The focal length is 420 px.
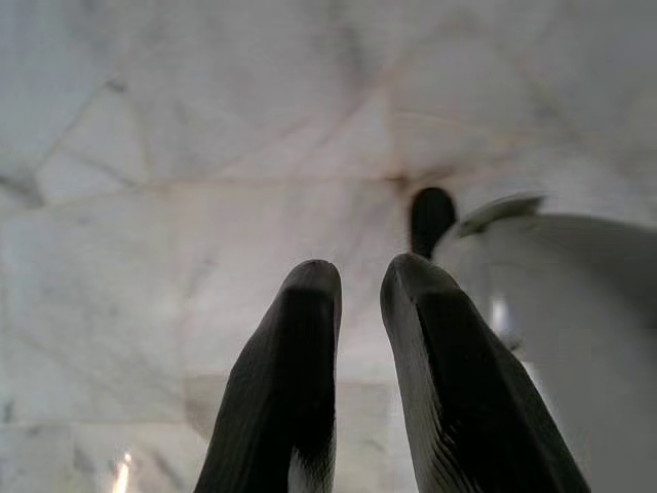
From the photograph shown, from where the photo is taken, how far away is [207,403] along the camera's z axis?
69.9 centimetres

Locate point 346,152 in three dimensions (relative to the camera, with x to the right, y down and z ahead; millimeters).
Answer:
(19, -137, 605)

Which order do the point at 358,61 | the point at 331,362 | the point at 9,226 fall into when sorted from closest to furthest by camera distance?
the point at 331,362 < the point at 358,61 < the point at 9,226

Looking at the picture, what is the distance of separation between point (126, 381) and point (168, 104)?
0.48m

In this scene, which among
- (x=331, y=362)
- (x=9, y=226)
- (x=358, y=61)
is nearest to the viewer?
(x=331, y=362)

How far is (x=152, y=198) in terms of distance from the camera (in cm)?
65.0

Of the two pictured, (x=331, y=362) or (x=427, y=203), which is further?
(x=427, y=203)

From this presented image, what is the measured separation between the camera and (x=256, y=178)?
623 mm

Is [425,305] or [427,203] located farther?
[427,203]

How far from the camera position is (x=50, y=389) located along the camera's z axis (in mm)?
783

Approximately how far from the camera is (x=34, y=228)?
2.378 ft

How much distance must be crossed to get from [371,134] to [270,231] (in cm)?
20.7

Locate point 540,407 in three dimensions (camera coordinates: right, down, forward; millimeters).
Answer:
(31, 24, 62)

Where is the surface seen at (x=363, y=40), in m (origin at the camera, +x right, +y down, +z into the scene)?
(0.043, -0.290, 0.582)

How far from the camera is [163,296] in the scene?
0.68 m

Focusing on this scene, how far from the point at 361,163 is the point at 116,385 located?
1.911ft

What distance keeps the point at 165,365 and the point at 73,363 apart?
20.2 centimetres

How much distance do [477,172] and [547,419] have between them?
0.57m

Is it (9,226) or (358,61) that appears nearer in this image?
(358,61)

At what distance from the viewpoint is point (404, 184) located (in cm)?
60.2

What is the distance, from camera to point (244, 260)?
2.109 ft

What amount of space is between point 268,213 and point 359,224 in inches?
5.45

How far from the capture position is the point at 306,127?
606mm
